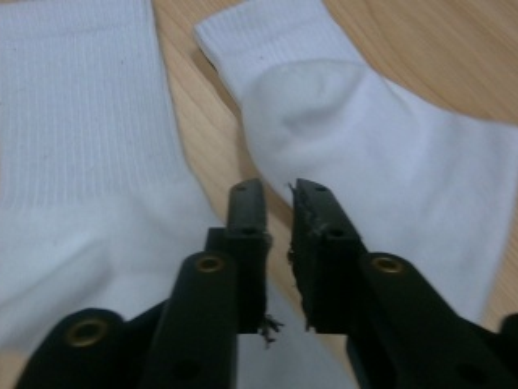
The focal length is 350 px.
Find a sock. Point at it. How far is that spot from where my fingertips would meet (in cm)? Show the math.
Where the fingertips would meet: at (270, 214), depth: about 11.2 cm
Sock: at (418, 166), depth: about 14.7 cm
Forward = object depth - fingertip depth = 14.7 - 11.2 = 3.5 cm
Right of the fingertips: about 6.5 cm
Down from the fingertips: about -1.8 cm
Straight-line distance = sqrt(forward^2 + right^2 + down^2) = sqrt(3.5^2 + 6.5^2 + (-1.8)^2) = 7.6 cm
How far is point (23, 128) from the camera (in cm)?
14.2
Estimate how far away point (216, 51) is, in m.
0.17
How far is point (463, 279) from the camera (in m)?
0.12
